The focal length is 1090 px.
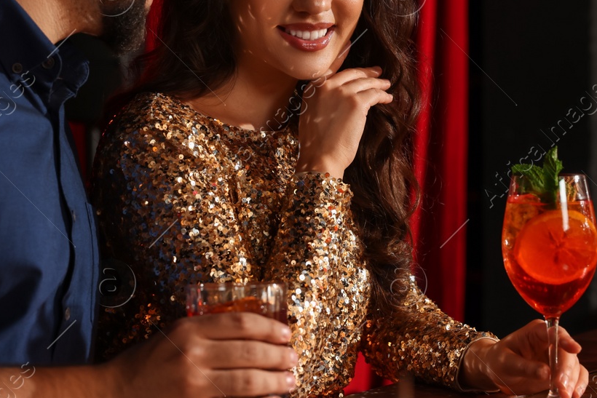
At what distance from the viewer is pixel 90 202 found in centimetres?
174

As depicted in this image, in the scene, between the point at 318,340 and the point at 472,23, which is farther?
the point at 472,23

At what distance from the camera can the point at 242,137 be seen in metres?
1.91

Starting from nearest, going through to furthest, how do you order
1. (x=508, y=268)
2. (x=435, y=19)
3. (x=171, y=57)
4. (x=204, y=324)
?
(x=204, y=324), (x=508, y=268), (x=171, y=57), (x=435, y=19)

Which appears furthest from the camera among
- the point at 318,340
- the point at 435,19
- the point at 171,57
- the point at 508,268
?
the point at 435,19

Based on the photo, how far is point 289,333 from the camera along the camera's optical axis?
1220 millimetres

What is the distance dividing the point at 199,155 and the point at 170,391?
2.13 ft

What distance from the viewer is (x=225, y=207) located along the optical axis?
1.75 meters

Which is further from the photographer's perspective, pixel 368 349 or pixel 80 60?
pixel 368 349

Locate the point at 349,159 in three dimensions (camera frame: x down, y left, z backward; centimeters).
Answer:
(-7, -8, -181)

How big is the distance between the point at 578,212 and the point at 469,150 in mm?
2499

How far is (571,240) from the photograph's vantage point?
133 centimetres

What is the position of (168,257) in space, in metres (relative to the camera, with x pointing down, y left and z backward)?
(0.09, 0.20, -1.66)

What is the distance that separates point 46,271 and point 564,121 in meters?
2.50

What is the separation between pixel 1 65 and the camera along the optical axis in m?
1.44

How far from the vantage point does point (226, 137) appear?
189 cm

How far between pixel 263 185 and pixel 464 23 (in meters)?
1.94

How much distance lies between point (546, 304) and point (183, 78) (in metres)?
0.86

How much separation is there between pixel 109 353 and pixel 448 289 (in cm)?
200

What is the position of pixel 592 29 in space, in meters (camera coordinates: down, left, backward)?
(-0.54, -0.94, -3.52)

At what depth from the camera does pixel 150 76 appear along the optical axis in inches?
78.3

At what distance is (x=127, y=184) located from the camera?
1704 millimetres

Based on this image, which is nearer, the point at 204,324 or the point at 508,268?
the point at 204,324
